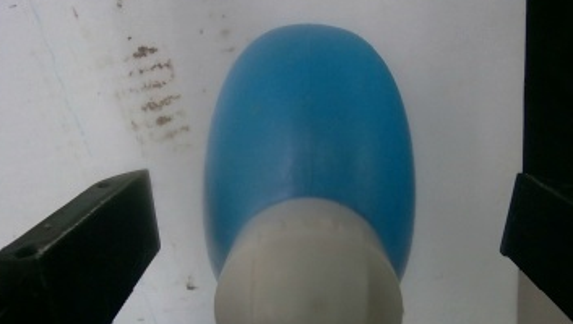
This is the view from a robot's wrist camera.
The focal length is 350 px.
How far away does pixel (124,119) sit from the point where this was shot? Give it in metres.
0.245 metres
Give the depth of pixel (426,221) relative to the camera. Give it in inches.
10.1 inches
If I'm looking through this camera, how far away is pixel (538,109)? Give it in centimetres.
33.2 centimetres
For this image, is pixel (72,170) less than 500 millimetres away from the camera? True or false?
true
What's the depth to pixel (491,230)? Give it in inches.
10.1 inches
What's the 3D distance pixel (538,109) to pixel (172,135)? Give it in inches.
13.1 inches
